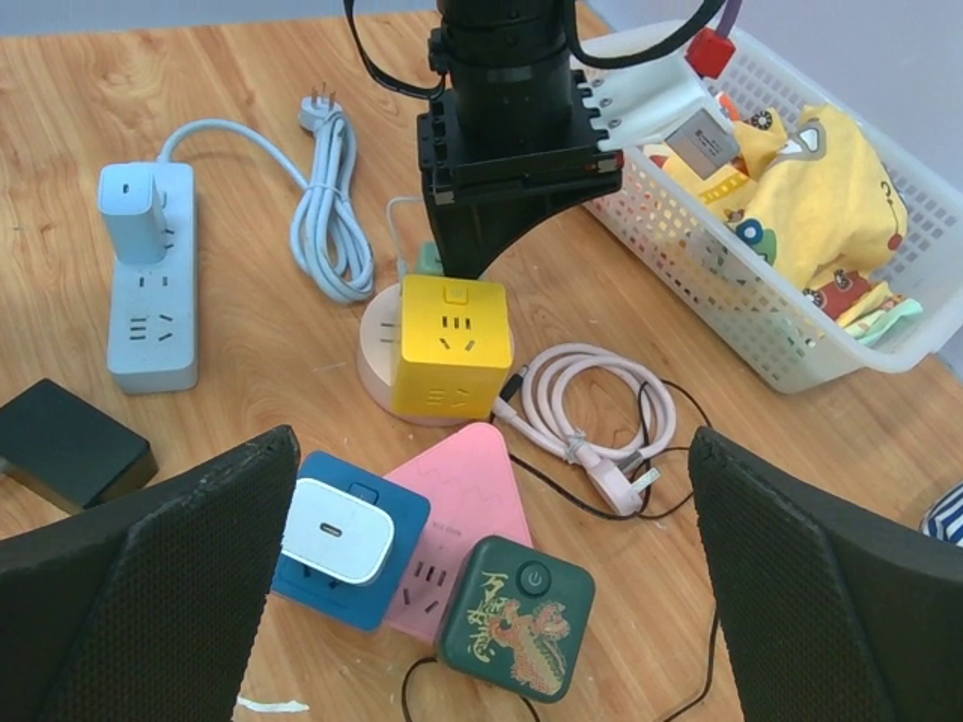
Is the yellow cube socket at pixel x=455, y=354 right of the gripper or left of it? My answer: left.
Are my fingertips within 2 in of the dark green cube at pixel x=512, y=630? no
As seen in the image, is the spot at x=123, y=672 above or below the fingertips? In the image, the spot at x=123, y=672 is below the fingertips.
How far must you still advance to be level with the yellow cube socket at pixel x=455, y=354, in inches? About 5.6 in.
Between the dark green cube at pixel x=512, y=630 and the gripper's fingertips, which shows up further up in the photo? The gripper's fingertips are further up in the photo.
